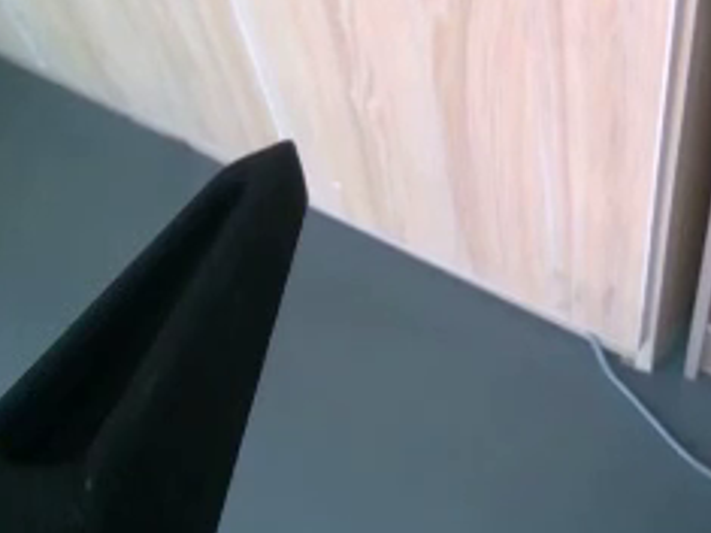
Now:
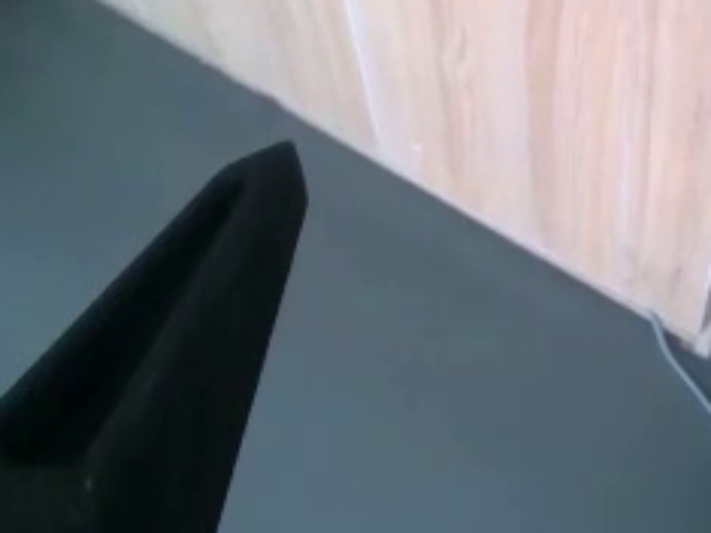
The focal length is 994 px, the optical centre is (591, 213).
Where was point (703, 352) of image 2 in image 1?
[644, 367]
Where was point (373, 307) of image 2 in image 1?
[304, 349]
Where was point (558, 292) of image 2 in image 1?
[493, 318]
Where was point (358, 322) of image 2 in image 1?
[289, 366]
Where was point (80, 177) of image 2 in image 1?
out of view
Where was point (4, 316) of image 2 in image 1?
out of view
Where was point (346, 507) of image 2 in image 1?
out of view
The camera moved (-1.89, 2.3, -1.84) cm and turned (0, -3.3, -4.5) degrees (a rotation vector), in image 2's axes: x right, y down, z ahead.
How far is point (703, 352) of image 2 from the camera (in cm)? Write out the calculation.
Match in image 1: (644, 367)
Lens distortion: small
Without the rotation = (644, 367) rotated by (0, 3.3, 4.5) degrees = (689, 374)
Parallax in y = 374 - 352 = 22 px
Pixels from centre = 374 - 213 = 161 px
Depth = (focal length · move down - pixels from centre · move ahead) / parallax = (994 · 2.3 - 161 · (-1.84)) / 22 = (2286.2 - (-296.24)) / 22 = 2582.44 / 22 = 117.4 cm
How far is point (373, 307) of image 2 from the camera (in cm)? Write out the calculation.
Match in image 1: (304, 349)
Lens distortion: small
Without the rotation = (304, 349) rotated by (0, 3.3, 4.5) degrees = (355, 327)
Parallax in y = 327 - 307 = 20 px
Pixels from centre = 327 - 213 = 114 px
Depth = (focal length · move down - pixels from centre · move ahead) / parallax = (994 · 2.3 - 114 · (-1.84)) / 20 = (2286.2 - (-209.76)) / 20 = 2495.96 / 20 = 124.8 cm
